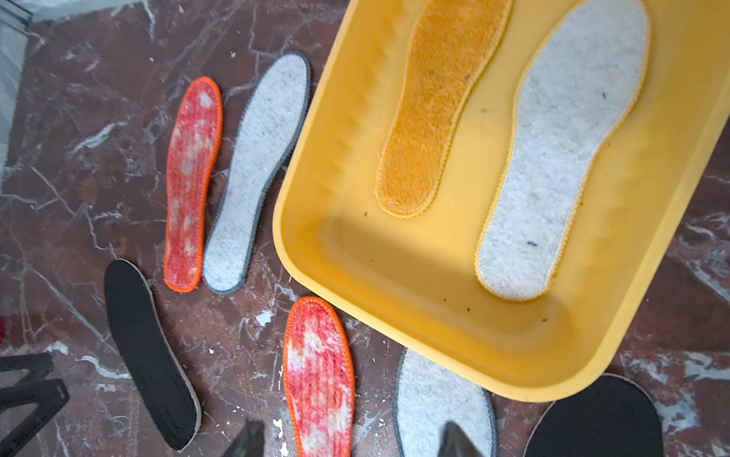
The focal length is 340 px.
Is the pale yellow-rimmed insole at column 564, row 143 less than 0.2 metres from the camera?
A. Yes B. No
Answer: B
Is pixel column 557, row 436 less than 0.13 metres from the camera?
A. No B. Yes
Answer: A
Is pixel column 713, row 258 less than 0.2 metres from the camera?
A. No B. Yes
Answer: A
Is pixel column 10, row 22 less than 1 metre from the camera?
A. No B. Yes
Answer: B
